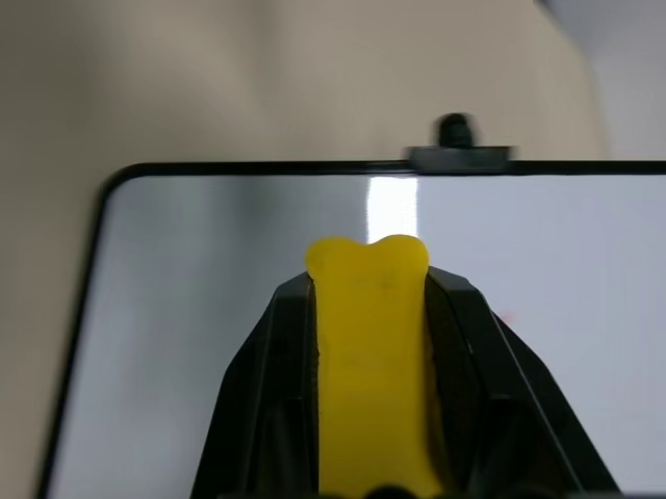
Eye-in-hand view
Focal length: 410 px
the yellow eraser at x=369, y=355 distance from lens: 8.6 cm
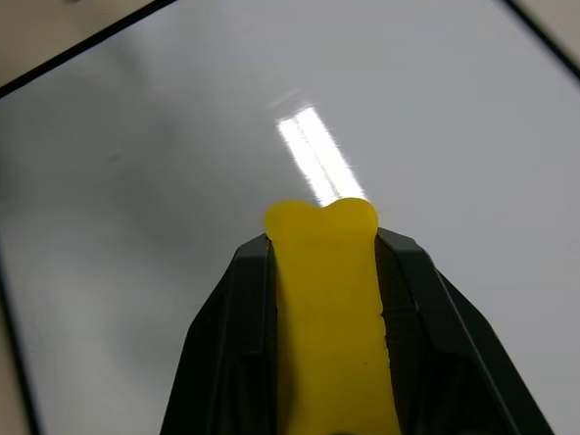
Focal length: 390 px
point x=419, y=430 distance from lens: 6.8 cm
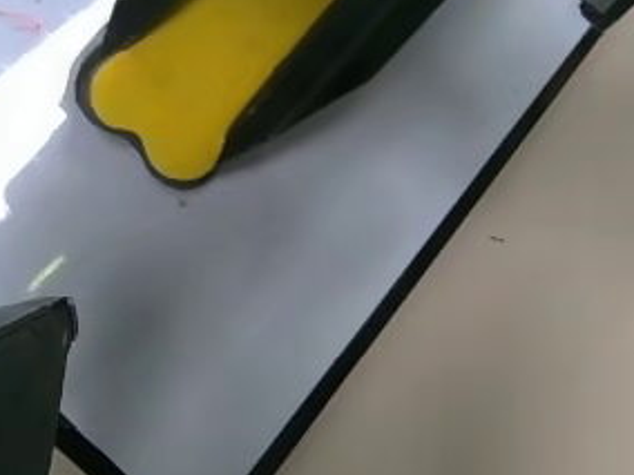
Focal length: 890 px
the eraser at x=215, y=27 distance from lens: 17.4 cm
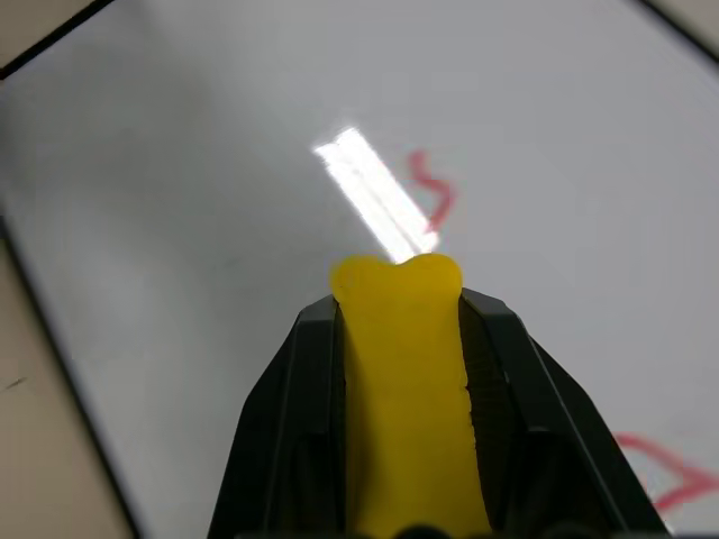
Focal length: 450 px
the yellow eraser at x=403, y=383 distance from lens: 8.4 cm
